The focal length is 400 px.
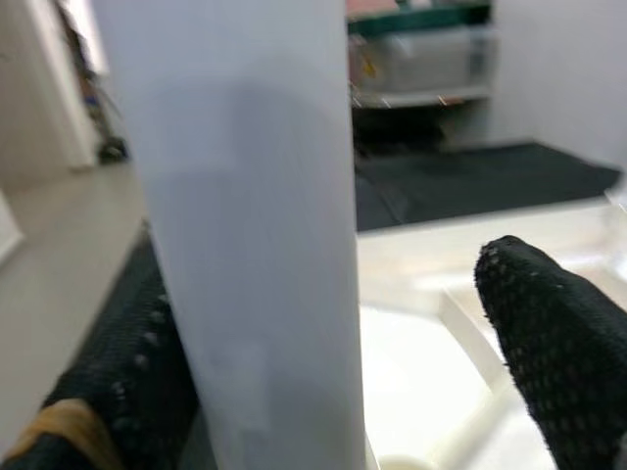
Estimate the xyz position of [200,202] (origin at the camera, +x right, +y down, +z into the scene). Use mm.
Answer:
(-17, -4, 56)

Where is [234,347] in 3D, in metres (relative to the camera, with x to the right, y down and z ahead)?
(-0.013, 0.019, 0.063)

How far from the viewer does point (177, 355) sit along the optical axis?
67 millimetres

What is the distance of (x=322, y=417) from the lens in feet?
0.231

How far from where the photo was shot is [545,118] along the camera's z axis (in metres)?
0.882

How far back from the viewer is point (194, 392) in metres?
0.069

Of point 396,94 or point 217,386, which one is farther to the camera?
point 396,94

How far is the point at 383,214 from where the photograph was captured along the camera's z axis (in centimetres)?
62.2

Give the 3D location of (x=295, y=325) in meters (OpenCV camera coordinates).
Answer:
(-0.004, 0.015, 0.063)

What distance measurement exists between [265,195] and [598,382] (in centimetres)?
5.8

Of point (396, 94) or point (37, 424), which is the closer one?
point (37, 424)

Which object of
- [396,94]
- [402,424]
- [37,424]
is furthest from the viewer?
[396,94]

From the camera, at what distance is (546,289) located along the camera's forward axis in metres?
0.074

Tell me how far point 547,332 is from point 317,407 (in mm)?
43

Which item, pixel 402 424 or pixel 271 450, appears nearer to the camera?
pixel 271 450

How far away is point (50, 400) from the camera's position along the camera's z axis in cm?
5.7

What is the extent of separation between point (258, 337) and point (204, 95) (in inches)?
1.45

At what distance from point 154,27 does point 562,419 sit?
8.8cm

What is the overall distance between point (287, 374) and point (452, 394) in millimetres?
289

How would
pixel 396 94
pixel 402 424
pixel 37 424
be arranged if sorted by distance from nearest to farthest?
1. pixel 37 424
2. pixel 402 424
3. pixel 396 94

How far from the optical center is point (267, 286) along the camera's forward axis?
5.9cm

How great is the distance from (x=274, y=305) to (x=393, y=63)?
988 millimetres

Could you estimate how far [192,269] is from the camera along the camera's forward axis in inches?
2.33
